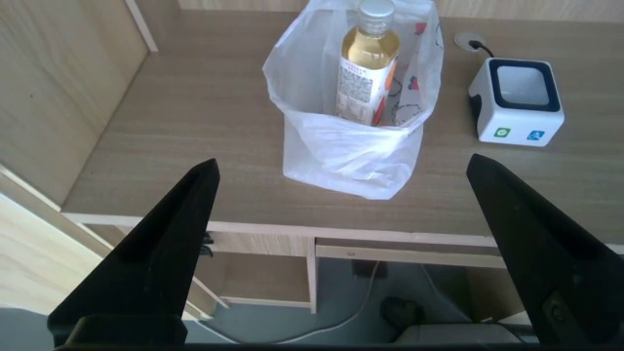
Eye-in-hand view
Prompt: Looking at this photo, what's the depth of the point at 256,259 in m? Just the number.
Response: 0.945

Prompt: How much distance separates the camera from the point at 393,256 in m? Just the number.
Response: 0.479

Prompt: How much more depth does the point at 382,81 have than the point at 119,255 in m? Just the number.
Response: 0.283

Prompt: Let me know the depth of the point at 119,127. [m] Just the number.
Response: 0.462

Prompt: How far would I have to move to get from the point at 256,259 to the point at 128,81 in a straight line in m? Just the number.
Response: 0.593

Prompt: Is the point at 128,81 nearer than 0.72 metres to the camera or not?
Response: Yep

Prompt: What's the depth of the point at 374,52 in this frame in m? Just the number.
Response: 0.339

